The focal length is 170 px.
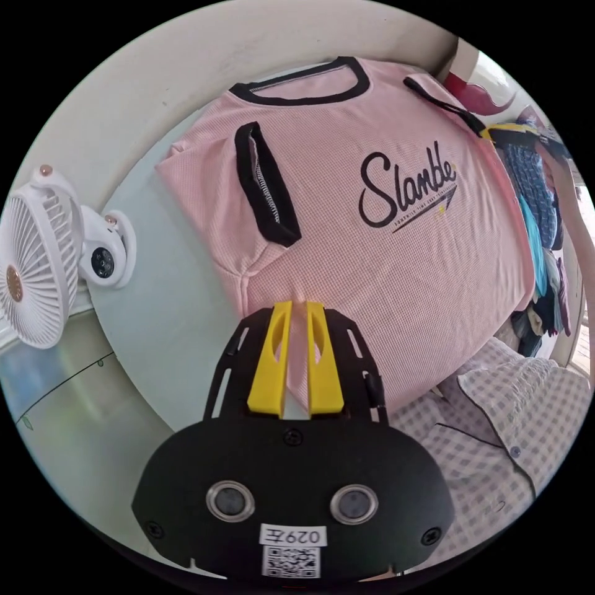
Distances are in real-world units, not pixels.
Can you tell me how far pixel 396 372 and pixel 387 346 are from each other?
51 millimetres

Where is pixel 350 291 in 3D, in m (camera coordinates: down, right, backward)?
(-0.014, 0.057, -0.197)

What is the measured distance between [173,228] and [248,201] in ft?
0.36

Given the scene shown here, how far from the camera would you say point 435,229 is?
18.1cm

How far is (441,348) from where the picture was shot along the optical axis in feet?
0.71

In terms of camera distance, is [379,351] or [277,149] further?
[379,351]

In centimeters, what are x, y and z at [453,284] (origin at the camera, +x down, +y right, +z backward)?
(-2.8, 22.4, -19.8)

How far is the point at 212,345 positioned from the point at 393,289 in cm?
25.1

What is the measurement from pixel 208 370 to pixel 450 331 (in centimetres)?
38.2

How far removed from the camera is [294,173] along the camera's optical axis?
16.7cm

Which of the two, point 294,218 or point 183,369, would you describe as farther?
point 183,369

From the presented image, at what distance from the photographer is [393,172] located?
16.5 centimetres

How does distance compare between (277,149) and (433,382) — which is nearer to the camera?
(277,149)

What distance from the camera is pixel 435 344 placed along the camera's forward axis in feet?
0.71

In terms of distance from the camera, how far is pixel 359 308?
0.20m

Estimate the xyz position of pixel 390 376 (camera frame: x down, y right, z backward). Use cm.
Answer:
(10.7, 13.0, -22.3)

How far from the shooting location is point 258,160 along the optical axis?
0.514 feet

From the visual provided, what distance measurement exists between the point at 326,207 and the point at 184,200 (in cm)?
17.8

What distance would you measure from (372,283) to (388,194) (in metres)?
0.11

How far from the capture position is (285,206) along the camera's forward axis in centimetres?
17.2

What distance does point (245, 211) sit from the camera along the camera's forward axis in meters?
0.17
